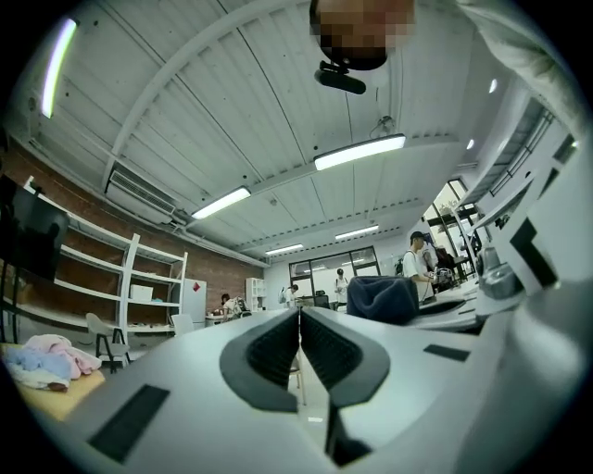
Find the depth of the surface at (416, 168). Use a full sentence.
The z-distance from the camera to the surface at (416, 168) is 208.3 cm.

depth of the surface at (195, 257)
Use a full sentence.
The z-distance from the camera to the surface at (195, 257) is 310.3 cm.

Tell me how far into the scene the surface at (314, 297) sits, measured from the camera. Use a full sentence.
From where the picture was taken, the surface at (314, 297) is about 456.6 cm away.

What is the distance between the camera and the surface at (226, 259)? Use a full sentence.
The range from the camera to the surface at (226, 259) is 410.5 cm.

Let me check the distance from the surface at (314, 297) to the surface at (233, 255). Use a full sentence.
The distance from the surface at (314, 297) to the surface at (233, 255) is 305.0 cm.

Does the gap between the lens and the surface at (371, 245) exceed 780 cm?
no

